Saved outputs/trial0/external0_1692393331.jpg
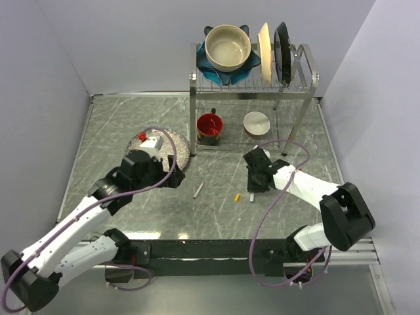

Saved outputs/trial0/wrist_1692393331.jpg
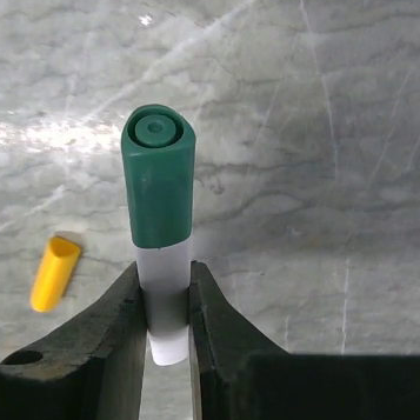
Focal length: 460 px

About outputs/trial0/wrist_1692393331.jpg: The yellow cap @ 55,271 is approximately 1.2 cm in width.
